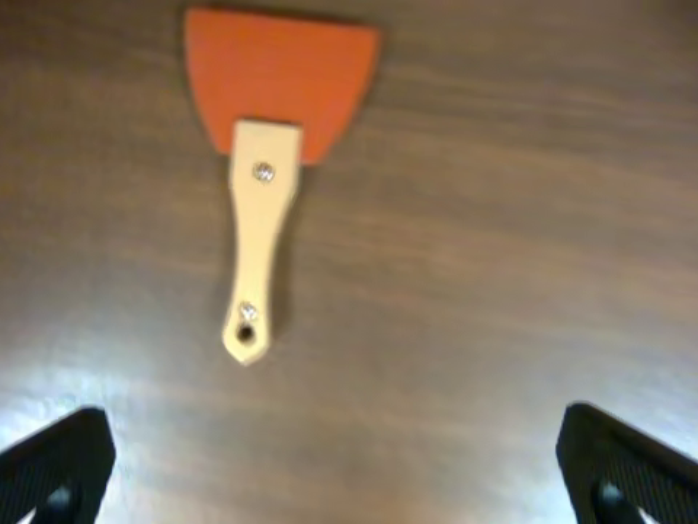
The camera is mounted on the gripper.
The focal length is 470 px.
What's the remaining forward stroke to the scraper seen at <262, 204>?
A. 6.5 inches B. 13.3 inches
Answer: A
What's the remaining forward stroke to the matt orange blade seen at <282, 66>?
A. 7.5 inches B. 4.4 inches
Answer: A
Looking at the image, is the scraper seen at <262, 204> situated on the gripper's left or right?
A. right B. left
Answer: B
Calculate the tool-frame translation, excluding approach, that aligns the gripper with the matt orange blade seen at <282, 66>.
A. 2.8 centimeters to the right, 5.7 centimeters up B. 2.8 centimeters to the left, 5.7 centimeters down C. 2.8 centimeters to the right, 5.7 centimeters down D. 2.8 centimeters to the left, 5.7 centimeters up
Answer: D
